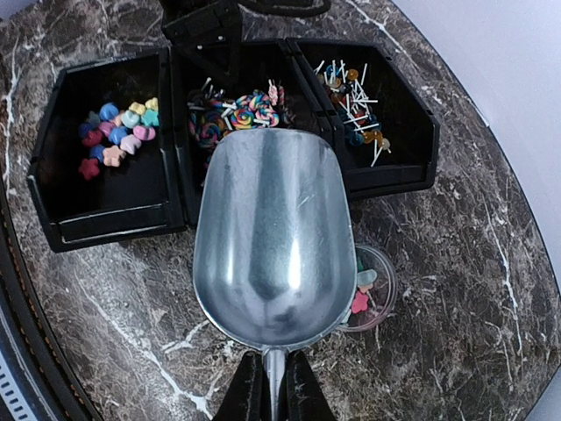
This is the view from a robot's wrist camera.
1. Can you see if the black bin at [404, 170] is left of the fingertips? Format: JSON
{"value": false}
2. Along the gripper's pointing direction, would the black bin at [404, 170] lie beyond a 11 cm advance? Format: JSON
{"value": true}
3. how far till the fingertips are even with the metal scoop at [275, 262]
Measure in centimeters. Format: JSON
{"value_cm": 3.0}
